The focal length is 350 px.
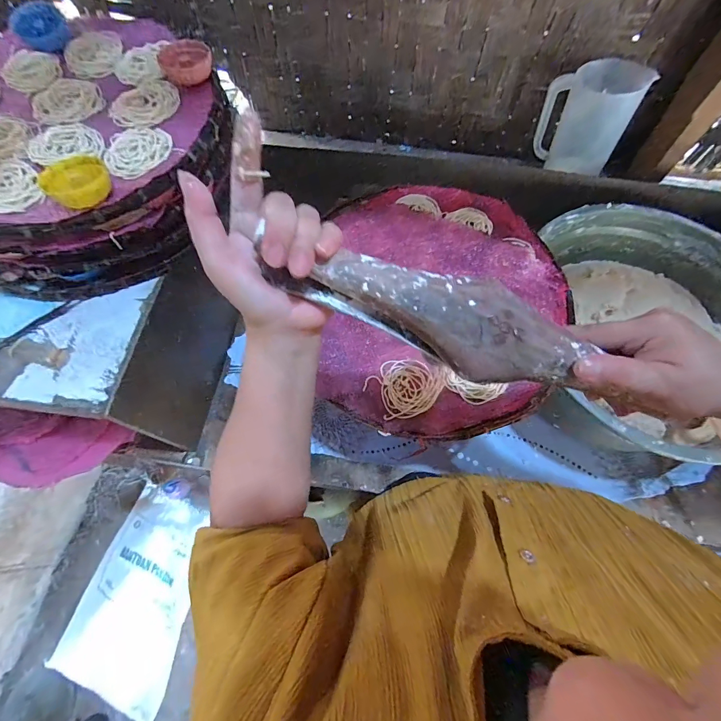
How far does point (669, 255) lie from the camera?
0.628 metres

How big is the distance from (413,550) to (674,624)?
0.520 feet

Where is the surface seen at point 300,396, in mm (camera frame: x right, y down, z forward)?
(-47, 28, 278)

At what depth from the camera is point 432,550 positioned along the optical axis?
0.279 metres

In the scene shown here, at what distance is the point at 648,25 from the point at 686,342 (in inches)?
25.40

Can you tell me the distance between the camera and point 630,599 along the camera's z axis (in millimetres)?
216

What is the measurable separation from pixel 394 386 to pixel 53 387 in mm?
374

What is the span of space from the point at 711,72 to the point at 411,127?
476 millimetres

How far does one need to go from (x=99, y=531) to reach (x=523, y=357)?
1570 millimetres

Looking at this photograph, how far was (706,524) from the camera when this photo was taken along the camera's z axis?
0.544 m

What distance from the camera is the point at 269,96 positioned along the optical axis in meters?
0.722

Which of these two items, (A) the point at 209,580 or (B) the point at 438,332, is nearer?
(B) the point at 438,332

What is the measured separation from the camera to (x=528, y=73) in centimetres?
62.0

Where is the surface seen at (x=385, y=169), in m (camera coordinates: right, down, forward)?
(0.056, -0.430, 0.792)

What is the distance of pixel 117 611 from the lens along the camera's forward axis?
1110 millimetres

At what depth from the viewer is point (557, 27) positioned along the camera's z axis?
55.7 centimetres

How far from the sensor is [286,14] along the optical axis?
60.2 cm

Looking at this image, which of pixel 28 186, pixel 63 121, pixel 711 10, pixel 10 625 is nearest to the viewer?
pixel 28 186

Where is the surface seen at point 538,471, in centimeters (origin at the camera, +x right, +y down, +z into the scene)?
(29.2, 18.3, 58.0)

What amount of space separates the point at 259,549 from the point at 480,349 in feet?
0.698

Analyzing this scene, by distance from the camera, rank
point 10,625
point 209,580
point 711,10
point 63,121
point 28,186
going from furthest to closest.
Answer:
point 10,625 → point 711,10 → point 63,121 → point 28,186 → point 209,580

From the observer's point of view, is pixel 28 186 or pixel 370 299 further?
pixel 28 186
